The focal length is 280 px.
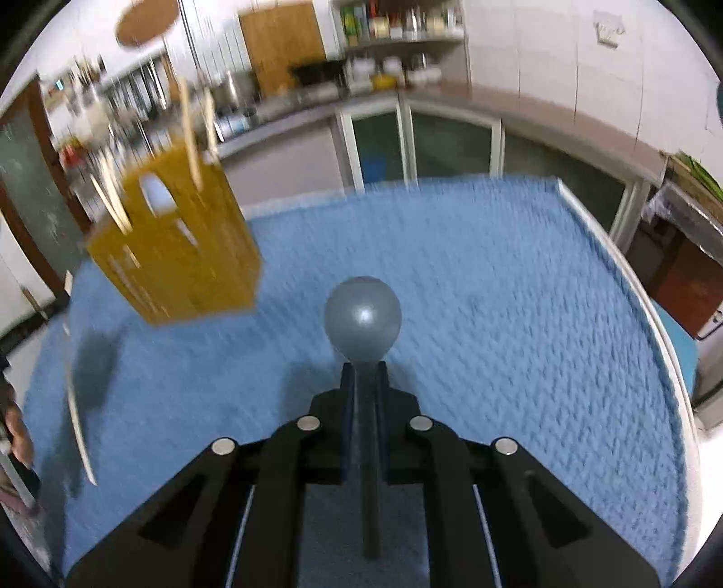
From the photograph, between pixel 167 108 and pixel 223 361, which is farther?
pixel 167 108

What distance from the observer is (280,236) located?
330mm

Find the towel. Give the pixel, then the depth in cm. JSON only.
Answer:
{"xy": [497, 317], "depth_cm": 20.9}

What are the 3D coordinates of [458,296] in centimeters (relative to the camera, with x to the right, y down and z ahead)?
(8.3, -0.1, 23.0)

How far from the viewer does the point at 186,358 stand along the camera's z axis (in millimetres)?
227

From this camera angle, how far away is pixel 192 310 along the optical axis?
0.25 meters

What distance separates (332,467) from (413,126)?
1.34 metres

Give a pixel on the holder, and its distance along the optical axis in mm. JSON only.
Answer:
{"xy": [180, 253], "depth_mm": 196}

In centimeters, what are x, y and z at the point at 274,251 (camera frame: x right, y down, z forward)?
(-10.2, -5.4, 31.2)

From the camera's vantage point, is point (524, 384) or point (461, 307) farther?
point (461, 307)

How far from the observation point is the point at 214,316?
256 mm

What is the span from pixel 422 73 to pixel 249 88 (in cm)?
96.1

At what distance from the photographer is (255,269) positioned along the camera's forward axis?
0.909 feet

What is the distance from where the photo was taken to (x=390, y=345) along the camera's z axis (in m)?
0.14

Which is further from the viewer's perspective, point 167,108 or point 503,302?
point 167,108

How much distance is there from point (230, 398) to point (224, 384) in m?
0.01

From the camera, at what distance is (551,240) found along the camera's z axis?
257mm

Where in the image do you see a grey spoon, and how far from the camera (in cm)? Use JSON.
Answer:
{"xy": [362, 317], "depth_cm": 12.9}

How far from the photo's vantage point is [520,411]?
0.16 m

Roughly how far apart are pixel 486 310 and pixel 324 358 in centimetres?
13.7
